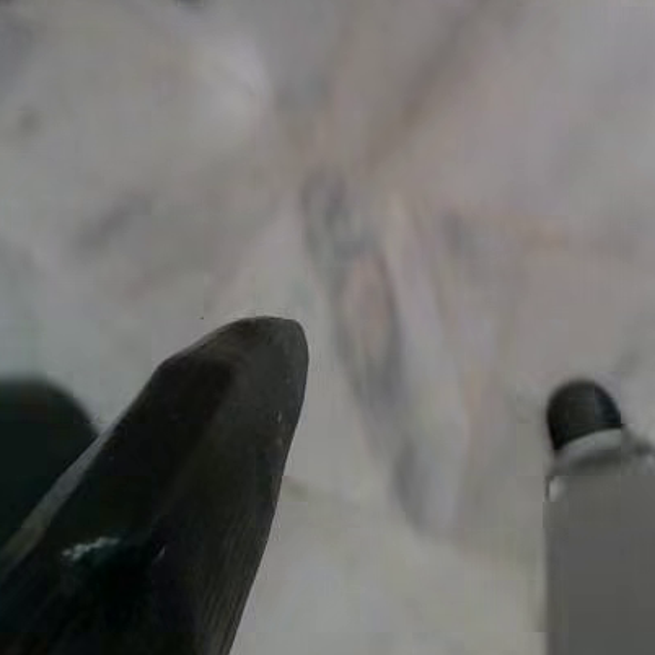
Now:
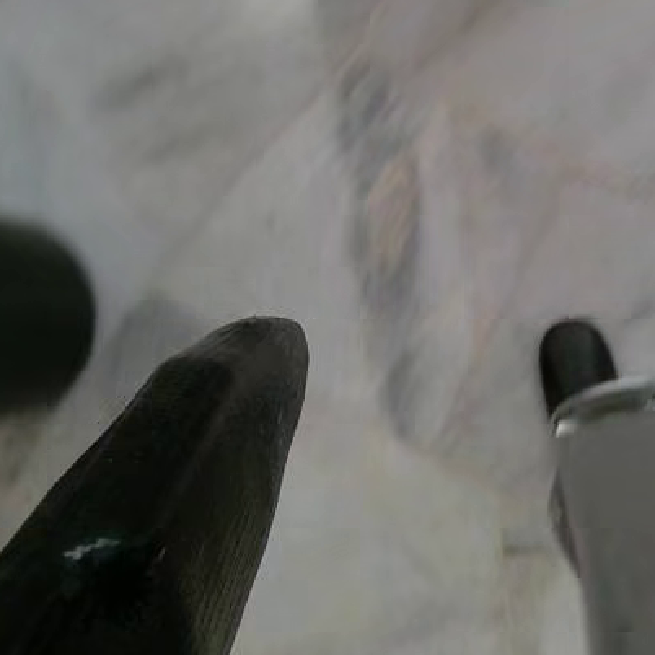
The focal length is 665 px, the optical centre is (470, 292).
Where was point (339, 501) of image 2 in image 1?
[368, 603]
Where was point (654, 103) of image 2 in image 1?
[601, 160]
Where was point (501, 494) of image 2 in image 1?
[526, 570]
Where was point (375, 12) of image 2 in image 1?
[319, 120]
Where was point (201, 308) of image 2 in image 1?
hidden
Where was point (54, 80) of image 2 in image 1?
[30, 233]
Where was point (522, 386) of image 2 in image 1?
[526, 459]
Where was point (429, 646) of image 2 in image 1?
out of view
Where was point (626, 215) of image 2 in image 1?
[595, 273]
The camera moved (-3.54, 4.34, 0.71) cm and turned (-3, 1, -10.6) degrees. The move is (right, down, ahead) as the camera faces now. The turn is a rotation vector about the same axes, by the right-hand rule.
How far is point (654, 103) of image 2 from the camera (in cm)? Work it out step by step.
Same point in image 1: (601, 160)
Lens distortion: small
Corrected for the turn = (601, 160) rotated by (3, -1, 10.6) degrees = (616, 150)
Disparity in y = 150 - 103 = 47 px
Pixels from centre = 150 - 292 = -142 px
Depth = (focal length * move down - pixels from centre * move ahead) / disparity = (665 * 4.34 - (-142) * 0.71) / 47 = (2886.1 - (-100.82)) / 47 = 2986.92 / 47 = 63.6 cm
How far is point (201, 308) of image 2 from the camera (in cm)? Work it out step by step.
Same point in image 1: hidden, so can't triangulate
Estimated depth ~ 73.7 cm
